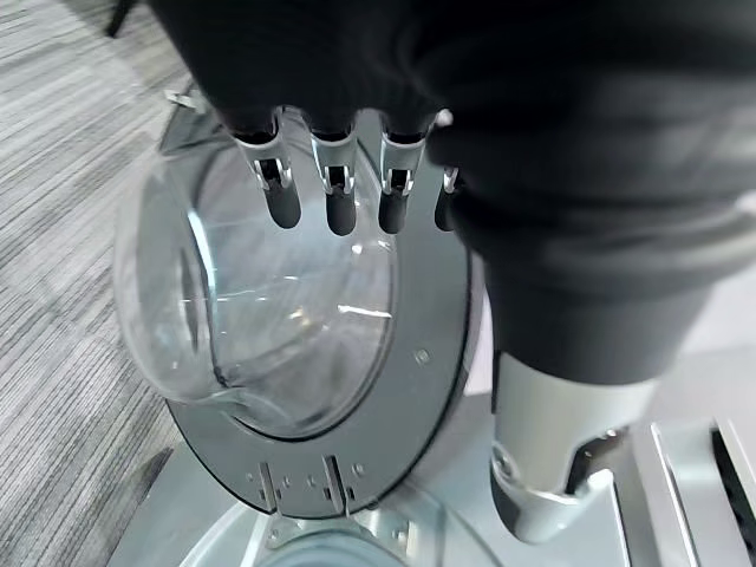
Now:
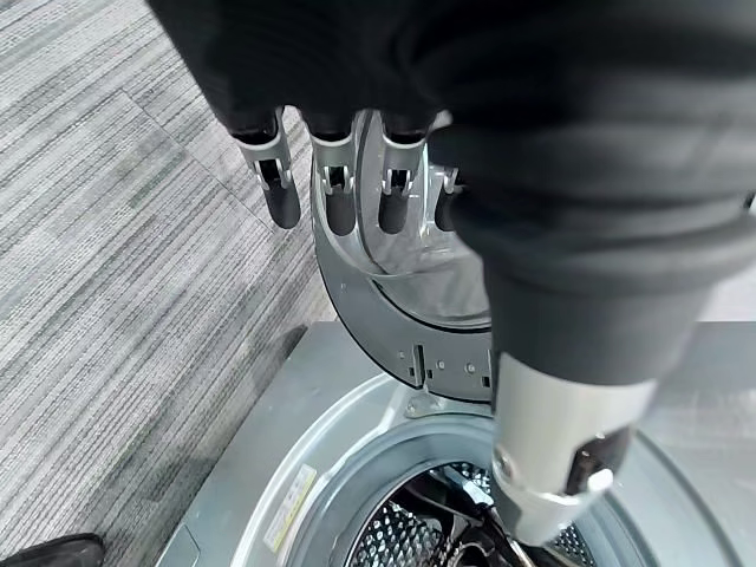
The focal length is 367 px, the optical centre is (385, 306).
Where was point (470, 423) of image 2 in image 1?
[328, 543]
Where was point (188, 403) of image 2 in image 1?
out of view
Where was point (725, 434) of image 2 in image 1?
hidden
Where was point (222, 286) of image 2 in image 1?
[50, 425]
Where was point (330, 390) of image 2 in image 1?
[186, 531]
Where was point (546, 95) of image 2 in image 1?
on the gripper
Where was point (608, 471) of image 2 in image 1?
on the gripper
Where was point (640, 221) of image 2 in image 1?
on the gripper
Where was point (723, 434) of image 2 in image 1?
hidden
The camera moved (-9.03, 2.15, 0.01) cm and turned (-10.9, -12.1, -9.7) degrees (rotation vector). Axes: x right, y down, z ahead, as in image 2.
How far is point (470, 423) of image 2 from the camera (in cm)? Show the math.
In image 1: (328, 543)
Lens distortion: small
With the camera's turn undone = (328, 543) rotated by (10.9, 12.1, 9.7) degrees = (378, 446)
Shift in x = 378 - 470 = -92 px
Pixels from centre = 378 - 385 = -7 px
Depth = (focal length * move right - pixels from centre * move ahead) / shift = (367 * (-9.03) - (-7) * 0.01) / (-92) = (-3314.01 - (-0.07)) / (-92) = -3313.94 / (-92) = 36.0 cm
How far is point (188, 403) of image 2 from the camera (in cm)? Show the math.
In image 1: out of view, so can't triangulate
Estimated depth ~ 58.9 cm
